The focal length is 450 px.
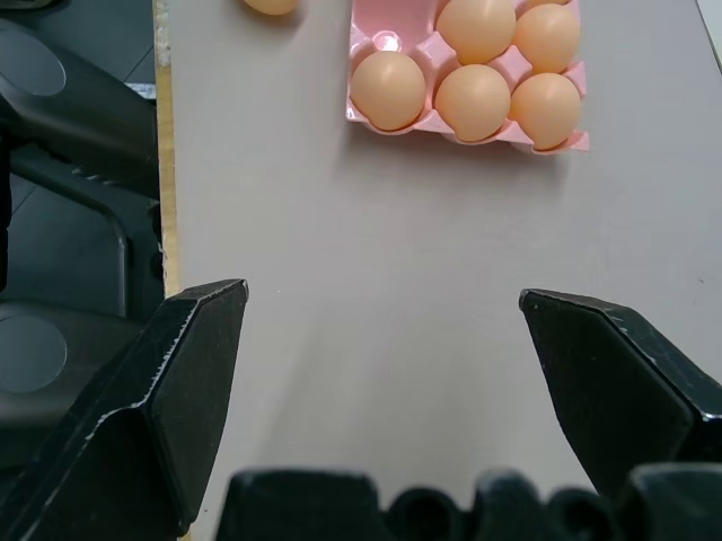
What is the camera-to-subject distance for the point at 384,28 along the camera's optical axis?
235 millimetres

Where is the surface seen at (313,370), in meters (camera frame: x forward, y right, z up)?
(0.214, -0.021, -0.049)

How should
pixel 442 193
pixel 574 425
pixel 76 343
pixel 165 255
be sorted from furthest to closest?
pixel 76 343 > pixel 442 193 > pixel 165 255 > pixel 574 425

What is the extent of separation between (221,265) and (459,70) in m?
0.162

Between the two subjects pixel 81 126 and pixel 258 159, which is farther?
pixel 81 126

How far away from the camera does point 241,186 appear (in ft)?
0.778

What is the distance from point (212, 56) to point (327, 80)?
0.067 m

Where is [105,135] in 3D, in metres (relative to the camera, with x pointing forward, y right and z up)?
(0.421, -0.240, 0.128)

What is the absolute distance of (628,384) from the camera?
6.7cm

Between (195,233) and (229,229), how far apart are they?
0.67 inches

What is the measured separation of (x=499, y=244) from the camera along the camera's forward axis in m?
0.246

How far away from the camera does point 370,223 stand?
0.239 m

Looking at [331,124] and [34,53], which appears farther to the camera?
[34,53]

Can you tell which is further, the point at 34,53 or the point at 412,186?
the point at 34,53

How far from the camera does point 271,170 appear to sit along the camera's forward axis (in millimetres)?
241

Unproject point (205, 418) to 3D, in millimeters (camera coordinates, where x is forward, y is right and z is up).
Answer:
(74, -25, -25)

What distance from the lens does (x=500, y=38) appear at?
23.9cm

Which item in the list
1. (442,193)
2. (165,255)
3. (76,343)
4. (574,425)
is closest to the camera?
(574,425)

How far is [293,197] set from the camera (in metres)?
0.238

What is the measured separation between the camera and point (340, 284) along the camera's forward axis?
0.747 feet

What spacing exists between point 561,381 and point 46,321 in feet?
1.272

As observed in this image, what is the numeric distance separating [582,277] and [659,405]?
0.206 m

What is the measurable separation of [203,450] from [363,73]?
0.662 feet
